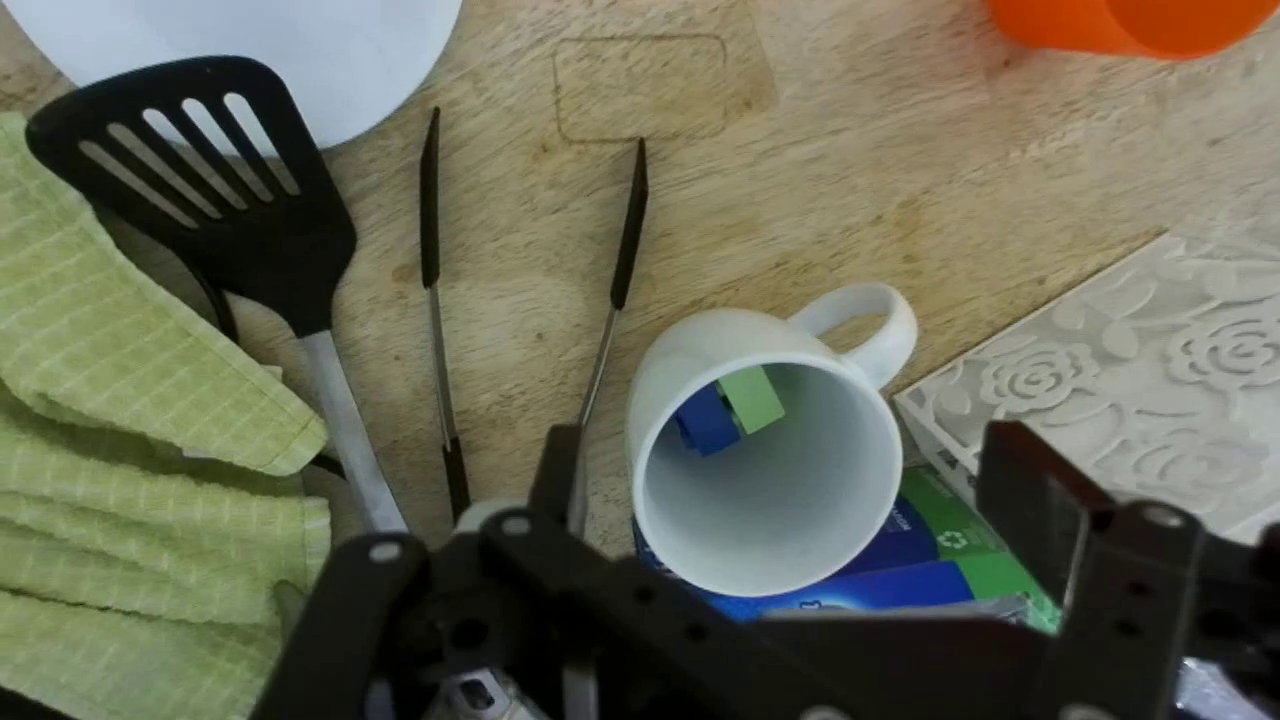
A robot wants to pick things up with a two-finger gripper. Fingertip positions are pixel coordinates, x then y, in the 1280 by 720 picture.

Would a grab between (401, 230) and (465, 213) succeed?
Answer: Yes

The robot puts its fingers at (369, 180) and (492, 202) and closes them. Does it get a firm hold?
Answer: Yes

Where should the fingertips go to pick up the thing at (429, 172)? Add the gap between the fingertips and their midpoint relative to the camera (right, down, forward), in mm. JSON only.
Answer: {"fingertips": [[398, 195], [466, 201]], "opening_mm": 28, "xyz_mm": [-90, -70, 308]}

